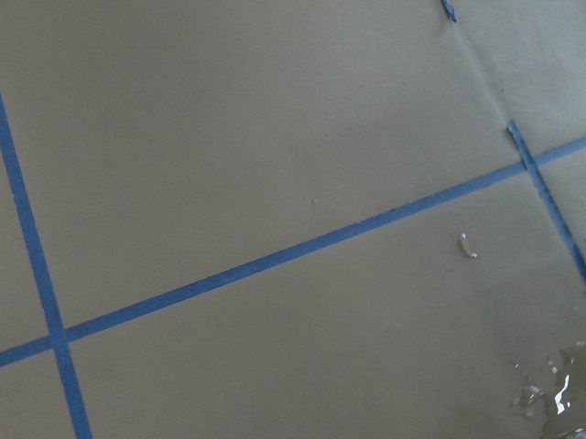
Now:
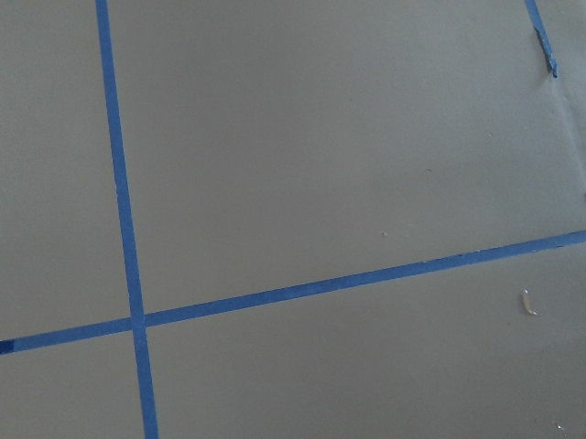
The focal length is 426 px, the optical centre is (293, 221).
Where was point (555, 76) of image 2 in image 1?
[454, 20]
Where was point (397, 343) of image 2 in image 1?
[344, 309]
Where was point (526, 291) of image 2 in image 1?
[463, 235]
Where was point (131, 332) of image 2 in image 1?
[52, 351]
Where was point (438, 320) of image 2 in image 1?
[381, 279]
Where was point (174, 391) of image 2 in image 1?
[111, 407]
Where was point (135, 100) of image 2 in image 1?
[21, 100]
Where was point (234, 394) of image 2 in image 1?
[180, 396]
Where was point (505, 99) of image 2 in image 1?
[412, 49]
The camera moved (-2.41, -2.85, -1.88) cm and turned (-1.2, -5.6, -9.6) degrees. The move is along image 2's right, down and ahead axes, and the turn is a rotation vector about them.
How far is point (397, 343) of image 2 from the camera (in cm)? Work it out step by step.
In image 1: (344, 309)
Lens distortion: small
Corrected for the turn = (344, 309) rotated by (1.2, 5.6, 9.6) degrees = (371, 312)
Shift in y = 312 - 343 = -31 px
Pixels from centre = 312 - 221 = 91 px
Depth = (focal length × move down - pixels from centre × move ahead) / shift = (426 × (-2.85) - 91 × (-1.88)) / (-31) = (-1214.1 - (-171.08)) / (-31) = -1043.02 / (-31) = 33.6 cm
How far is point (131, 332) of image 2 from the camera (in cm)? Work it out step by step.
In image 1: (52, 351)
Lens distortion: small
Corrected for the turn = (52, 351) rotated by (1.2, 5.6, 9.6) degrees = (89, 299)
Shift in x = 89 - 131 = -42 px
Pixels from centre = 89 - 293 = -204 px
Depth = (focal length × move right - pixels from centre × move ahead) / shift = (426 × (-2.41) - (-204) × (-1.88)) / (-42) = (-1026.66 - 383.52) / (-42) = -1410.18 / (-42) = 33.6 cm
